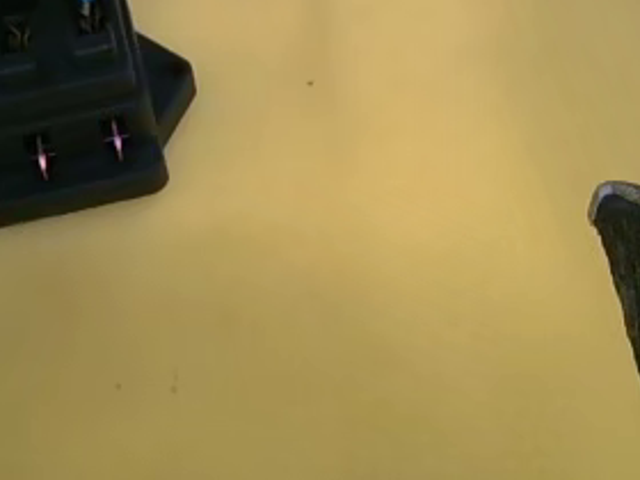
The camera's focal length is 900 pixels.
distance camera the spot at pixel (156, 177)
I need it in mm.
It's roughly 170 millimetres from the lens.
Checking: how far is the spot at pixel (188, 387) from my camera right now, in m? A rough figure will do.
About 0.15 metres.
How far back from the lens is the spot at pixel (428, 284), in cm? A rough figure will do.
It's 16 centimetres away.
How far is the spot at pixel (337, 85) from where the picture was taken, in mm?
190 millimetres from the camera.
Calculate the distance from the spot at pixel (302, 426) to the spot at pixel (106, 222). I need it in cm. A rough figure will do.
About 6 centimetres.
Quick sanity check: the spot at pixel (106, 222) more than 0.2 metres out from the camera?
no
